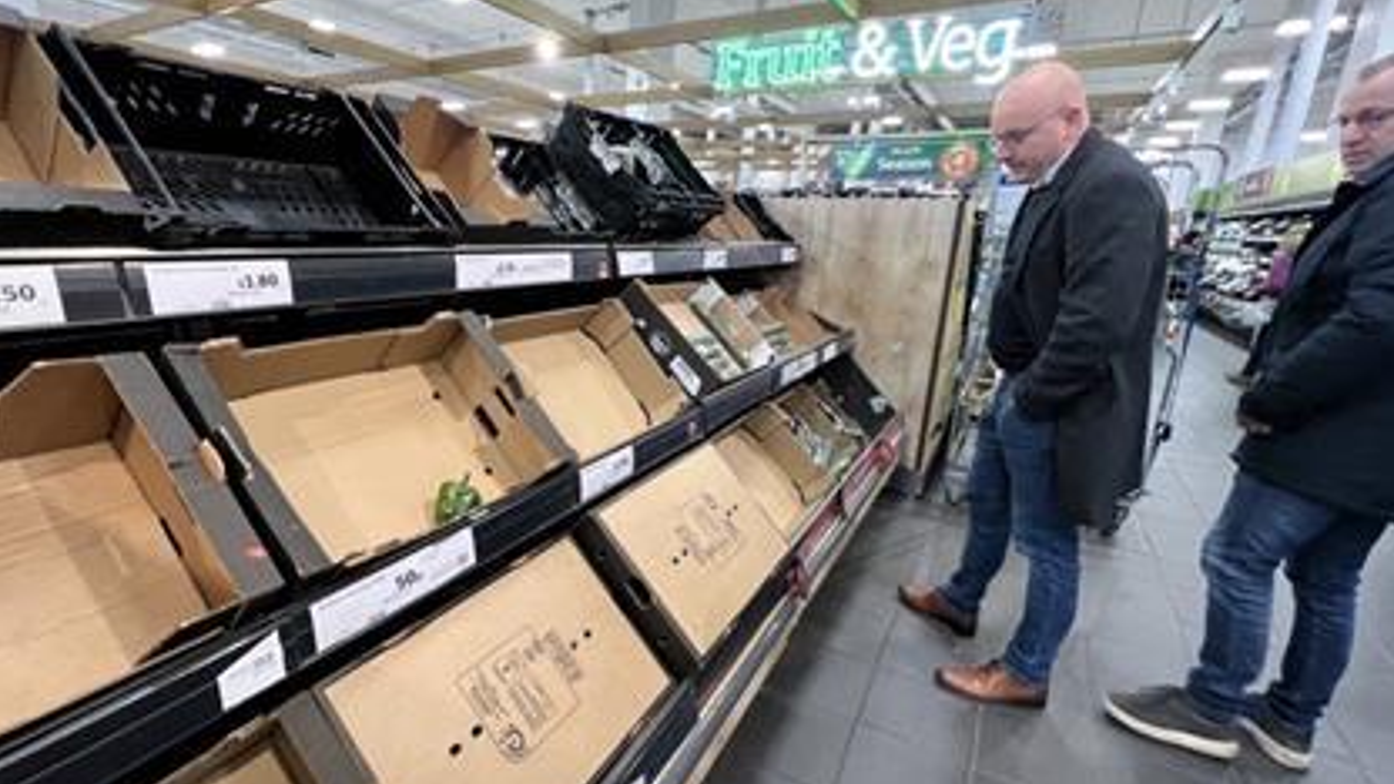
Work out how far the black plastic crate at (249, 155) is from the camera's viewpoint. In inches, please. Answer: 47.5 inches
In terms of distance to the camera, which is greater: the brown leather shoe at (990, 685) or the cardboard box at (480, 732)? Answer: the brown leather shoe
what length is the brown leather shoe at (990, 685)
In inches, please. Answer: 10.1 inches
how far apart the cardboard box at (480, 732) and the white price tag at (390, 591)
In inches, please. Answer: 9.5 inches
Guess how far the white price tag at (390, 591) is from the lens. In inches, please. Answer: 35.8 inches
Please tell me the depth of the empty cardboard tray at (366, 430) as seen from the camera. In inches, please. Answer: 44.6 inches
